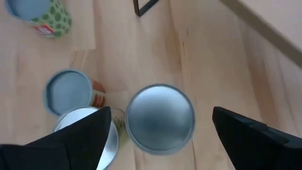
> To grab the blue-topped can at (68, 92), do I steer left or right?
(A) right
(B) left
B
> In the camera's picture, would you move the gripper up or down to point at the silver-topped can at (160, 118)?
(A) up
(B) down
B
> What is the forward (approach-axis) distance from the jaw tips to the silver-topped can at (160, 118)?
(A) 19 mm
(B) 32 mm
B
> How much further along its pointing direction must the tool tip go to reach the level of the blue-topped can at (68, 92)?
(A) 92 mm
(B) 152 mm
A
